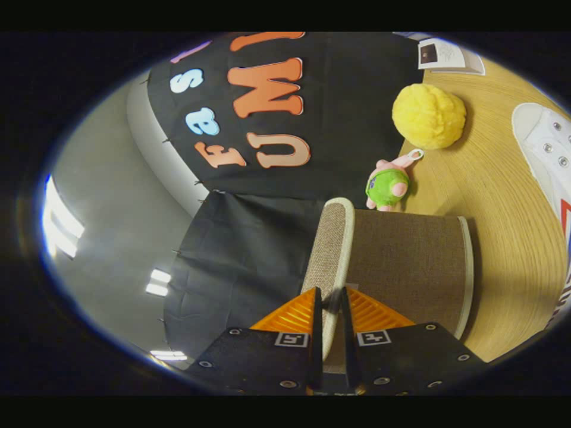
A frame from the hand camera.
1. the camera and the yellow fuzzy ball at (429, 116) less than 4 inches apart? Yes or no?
No.
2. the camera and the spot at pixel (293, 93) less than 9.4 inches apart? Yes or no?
No.
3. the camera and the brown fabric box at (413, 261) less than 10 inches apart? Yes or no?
Yes.
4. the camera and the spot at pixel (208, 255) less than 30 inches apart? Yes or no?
No.
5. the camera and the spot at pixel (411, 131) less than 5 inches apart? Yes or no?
No.
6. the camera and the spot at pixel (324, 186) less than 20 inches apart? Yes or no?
No.
